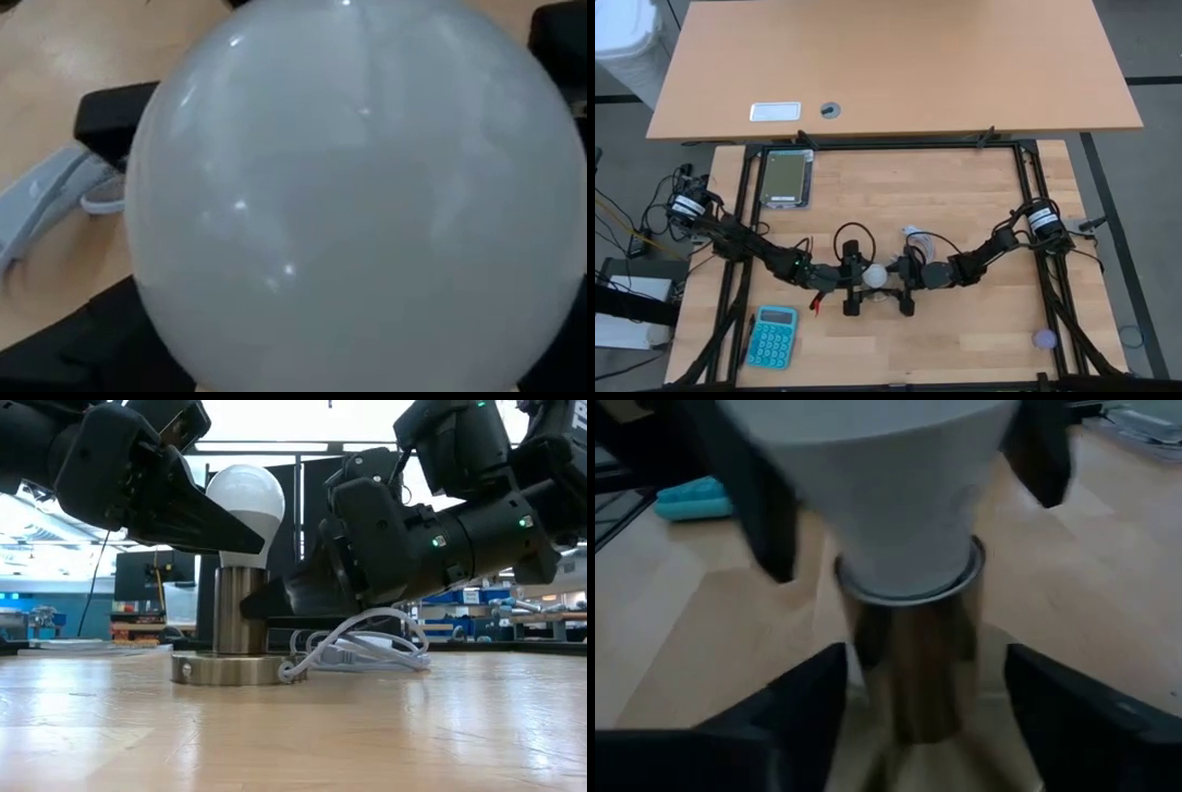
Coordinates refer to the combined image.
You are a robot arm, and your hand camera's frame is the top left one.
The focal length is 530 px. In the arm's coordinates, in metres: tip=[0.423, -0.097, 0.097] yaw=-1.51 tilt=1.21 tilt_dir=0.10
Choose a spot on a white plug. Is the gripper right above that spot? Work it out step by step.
White plug: pixel (33, 200)
Spot straight below the gripper: (350, 262)
Gap right in the picture: about -0.148 m
Gap up in the picture: about 0.109 m
Picture right, in the arm's axes = (cos(yaw), sin(yaw)) = (cos(-1.51), sin(-1.51)) = (0.061, -0.998)
Picture up, in the arm's axes = (-sin(yaw), cos(yaw)) = (0.998, 0.061)
Move = gap right * picture right + gap up * picture up = -0.148 * (0.061, -0.998) + 0.109 * (0.998, 0.061) = (0.100, 0.154) m
New position = tip + move = (0.423, -0.097) + (0.100, 0.154) = (0.523, 0.057) m
Distance to move = sqrt(0.100^2 + 0.154^2) = 0.184 m
Lined up (within 0.02 m)? 0.184 >= 0.02, so no
